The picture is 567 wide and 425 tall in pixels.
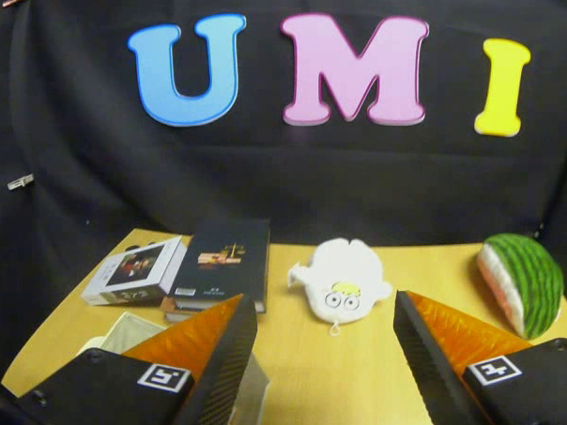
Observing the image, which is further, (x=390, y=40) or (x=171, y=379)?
(x=390, y=40)

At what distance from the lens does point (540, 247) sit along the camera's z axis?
468 millimetres

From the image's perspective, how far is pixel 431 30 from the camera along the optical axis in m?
0.563

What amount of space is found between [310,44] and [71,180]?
895 mm

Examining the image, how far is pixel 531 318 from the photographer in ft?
1.274

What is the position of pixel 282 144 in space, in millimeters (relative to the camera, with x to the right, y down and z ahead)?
(-6, -203, 783)

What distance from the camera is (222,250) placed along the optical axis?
622 millimetres

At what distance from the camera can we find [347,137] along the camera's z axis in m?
0.753

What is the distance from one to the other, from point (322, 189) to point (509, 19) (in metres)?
0.786

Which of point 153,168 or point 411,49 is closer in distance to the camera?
point 411,49

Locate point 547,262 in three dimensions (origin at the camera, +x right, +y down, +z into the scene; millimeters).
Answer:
(500, 134, 428)

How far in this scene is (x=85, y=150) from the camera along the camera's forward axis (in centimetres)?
83.1

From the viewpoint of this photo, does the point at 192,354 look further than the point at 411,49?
No

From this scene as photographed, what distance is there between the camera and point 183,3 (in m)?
0.593

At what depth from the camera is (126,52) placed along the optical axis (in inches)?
26.84

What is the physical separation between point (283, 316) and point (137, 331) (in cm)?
29.2

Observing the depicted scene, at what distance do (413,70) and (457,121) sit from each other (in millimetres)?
202
